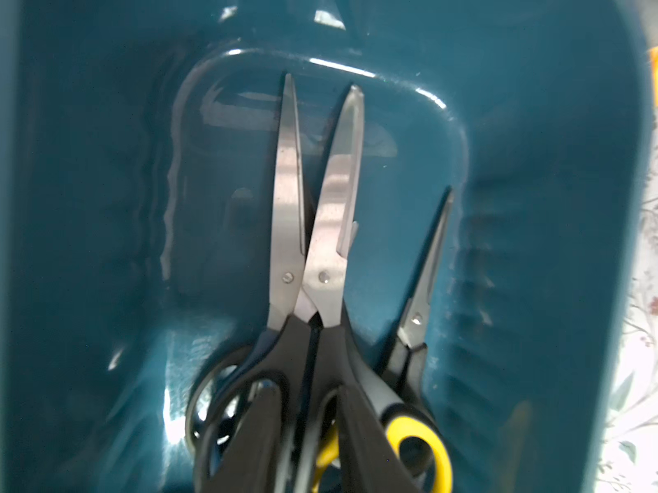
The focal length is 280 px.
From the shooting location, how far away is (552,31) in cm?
9.0

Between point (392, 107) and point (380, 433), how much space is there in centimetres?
11.3

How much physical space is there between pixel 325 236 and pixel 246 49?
2.86 inches

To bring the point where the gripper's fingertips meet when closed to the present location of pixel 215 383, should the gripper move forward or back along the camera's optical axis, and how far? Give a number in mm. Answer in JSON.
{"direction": "forward", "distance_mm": 20}

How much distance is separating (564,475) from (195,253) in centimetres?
15.6

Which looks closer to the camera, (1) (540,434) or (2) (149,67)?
(2) (149,67)

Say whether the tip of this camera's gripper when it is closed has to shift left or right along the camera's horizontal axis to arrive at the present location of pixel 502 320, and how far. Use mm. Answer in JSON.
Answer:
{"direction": "right", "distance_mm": 80}

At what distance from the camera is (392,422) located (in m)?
0.107

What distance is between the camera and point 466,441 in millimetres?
138

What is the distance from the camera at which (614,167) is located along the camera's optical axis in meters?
0.090

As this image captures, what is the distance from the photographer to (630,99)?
0.277ft

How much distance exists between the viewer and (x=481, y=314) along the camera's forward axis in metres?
0.133

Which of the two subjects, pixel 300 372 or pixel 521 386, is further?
pixel 521 386

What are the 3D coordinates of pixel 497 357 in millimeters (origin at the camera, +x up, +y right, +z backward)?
(-47, 76, -127)

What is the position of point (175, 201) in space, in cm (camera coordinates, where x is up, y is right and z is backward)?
(1.6, -5.9, -10.5)

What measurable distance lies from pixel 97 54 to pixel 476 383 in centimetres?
18.0

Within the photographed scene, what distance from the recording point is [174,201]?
0.105m

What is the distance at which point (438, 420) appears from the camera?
0.145 m

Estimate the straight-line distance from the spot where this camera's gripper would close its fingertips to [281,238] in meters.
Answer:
0.056

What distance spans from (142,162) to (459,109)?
0.132m

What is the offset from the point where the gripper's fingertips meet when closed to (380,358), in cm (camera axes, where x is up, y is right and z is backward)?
(-0.1, 2.7, -3.9)

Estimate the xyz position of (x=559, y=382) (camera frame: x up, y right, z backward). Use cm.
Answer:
(-4.7, 8.5, -10.5)

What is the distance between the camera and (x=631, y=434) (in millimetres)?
183

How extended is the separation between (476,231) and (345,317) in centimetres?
7.7
